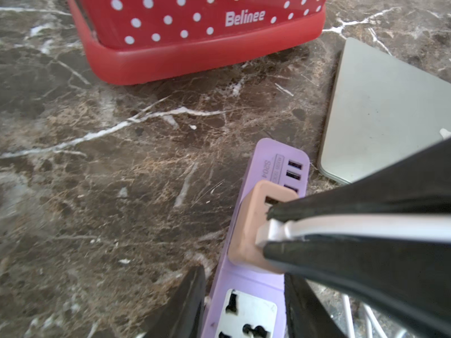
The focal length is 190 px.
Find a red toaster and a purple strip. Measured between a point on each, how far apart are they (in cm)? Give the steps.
Red toaster: at (203, 38), depth ≈ 17.7 cm
Purple strip: at (263, 152), depth ≈ 15.8 cm
Difference in the image plane ≈ 11.5 cm
Depth difference = 17.7 − 15.8 = 1.9 cm
Distance = √(difference in the image plane² + depth difference²) = √(11.5² + 1.9²) = 11.7 cm
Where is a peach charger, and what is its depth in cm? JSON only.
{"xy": [245, 234], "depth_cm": 8.8}
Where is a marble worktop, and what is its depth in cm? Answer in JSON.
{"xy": [92, 175], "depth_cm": 15.9}
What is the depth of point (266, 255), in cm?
7.1
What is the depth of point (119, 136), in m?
0.175
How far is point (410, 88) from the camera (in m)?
0.252
